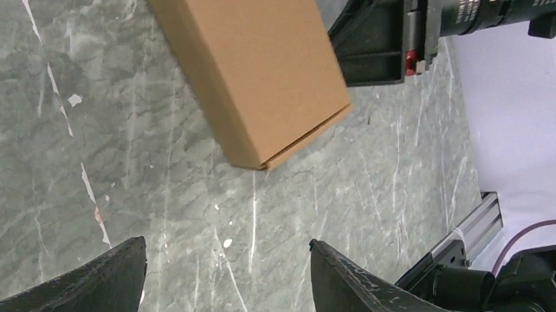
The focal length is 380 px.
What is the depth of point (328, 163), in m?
0.37
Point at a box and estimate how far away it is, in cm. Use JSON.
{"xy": [247, 36], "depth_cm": 23.5}
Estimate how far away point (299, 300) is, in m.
0.33
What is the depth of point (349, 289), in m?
0.09
